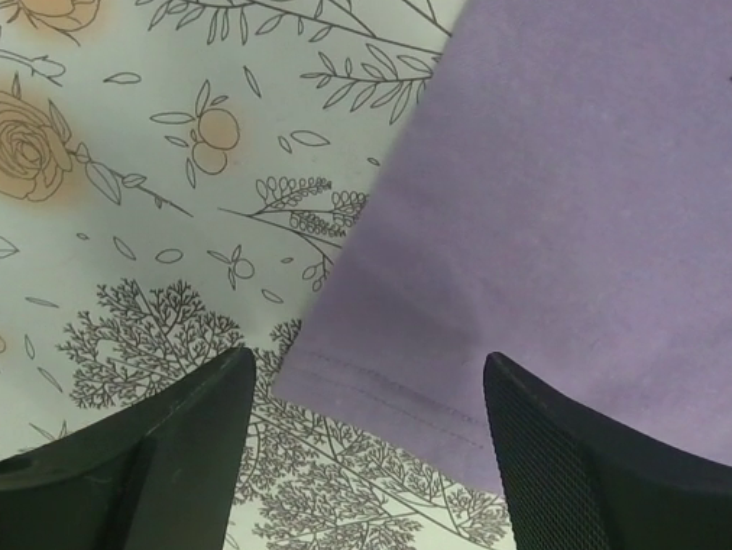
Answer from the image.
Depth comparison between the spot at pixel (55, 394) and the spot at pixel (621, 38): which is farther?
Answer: the spot at pixel (55, 394)
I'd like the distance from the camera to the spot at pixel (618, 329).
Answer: 15.6cm
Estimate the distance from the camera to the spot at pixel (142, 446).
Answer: 8.3cm
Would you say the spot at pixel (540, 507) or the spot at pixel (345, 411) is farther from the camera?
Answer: the spot at pixel (345, 411)
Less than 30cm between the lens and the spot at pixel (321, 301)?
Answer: yes
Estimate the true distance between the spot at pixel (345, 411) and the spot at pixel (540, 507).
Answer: 8.0cm
